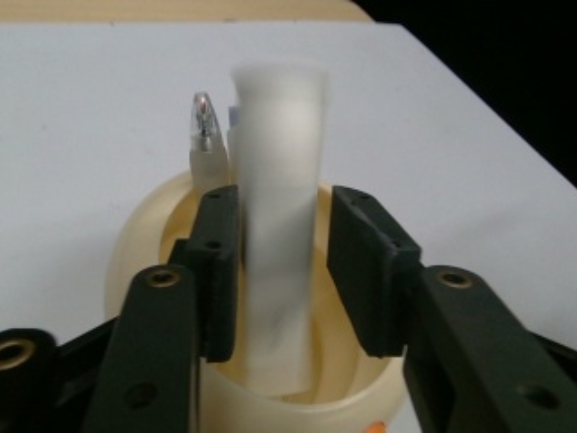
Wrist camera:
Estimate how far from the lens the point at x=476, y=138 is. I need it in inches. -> around 17.1 inches
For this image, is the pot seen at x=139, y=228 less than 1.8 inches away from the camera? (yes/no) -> no
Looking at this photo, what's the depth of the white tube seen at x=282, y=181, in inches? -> around 3.9 inches
